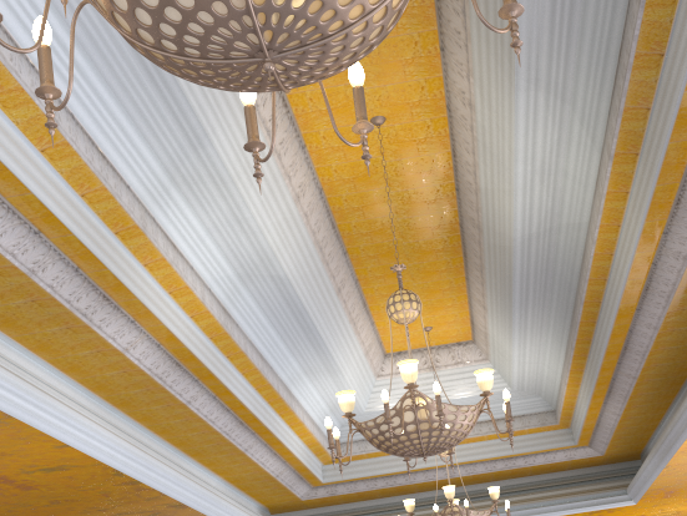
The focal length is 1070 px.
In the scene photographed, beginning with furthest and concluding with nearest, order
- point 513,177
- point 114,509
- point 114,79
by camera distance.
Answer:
1. point 114,509
2. point 513,177
3. point 114,79

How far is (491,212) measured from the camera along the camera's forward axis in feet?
24.2

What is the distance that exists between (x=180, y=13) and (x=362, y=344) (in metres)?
7.88

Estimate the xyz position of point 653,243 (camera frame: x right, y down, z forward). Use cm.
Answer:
(178, -8, 622)

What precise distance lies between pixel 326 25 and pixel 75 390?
529 cm

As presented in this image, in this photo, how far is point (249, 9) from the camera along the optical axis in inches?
85.9

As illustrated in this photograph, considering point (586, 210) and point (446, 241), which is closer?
point (586, 210)

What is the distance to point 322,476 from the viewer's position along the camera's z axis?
11.5 m

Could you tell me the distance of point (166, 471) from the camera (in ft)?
25.3

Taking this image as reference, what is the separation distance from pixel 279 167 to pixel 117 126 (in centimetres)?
148

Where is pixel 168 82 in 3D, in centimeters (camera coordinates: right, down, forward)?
(-78, -76, 528)

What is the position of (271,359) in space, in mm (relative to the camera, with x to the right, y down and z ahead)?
(-580, 809, 8662)

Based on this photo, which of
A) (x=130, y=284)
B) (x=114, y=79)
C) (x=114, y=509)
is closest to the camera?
(x=114, y=79)

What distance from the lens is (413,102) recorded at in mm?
6637

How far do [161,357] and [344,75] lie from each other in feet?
6.85

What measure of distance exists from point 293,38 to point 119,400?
5.58m

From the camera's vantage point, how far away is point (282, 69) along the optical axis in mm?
2368

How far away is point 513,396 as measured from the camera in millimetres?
11160

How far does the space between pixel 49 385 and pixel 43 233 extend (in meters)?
1.56

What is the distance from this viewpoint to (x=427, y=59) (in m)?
6.24

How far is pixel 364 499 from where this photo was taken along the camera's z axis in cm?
1218

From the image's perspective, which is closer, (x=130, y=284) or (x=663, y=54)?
(x=663, y=54)

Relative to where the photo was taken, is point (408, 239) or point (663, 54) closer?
point (663, 54)
